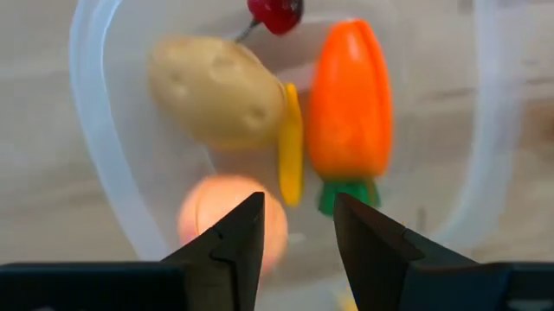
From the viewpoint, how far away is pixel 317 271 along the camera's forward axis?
200 millimetres

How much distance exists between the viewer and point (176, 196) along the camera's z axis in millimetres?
164

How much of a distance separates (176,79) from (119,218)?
104 millimetres

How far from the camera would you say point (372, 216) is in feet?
0.271

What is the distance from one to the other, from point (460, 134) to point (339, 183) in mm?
103

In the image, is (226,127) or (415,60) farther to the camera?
(415,60)

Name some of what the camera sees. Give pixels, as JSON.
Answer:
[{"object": "cherry", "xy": [276, 10]}]

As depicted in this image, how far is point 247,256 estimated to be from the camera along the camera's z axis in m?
0.071

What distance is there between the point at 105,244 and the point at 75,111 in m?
0.081

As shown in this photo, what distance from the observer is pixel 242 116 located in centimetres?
10.6

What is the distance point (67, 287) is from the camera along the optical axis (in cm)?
3.4

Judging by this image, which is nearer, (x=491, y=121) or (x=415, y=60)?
(x=415, y=60)

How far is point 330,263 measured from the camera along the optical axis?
7.84 inches

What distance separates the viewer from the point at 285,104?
114mm

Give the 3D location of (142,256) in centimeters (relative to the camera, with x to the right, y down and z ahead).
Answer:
(-8.5, 6.1, 17.3)

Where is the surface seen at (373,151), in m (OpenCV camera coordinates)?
(0.042, -0.003, 0.125)

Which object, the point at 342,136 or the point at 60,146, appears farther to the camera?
the point at 60,146

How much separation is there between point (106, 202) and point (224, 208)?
0.276ft
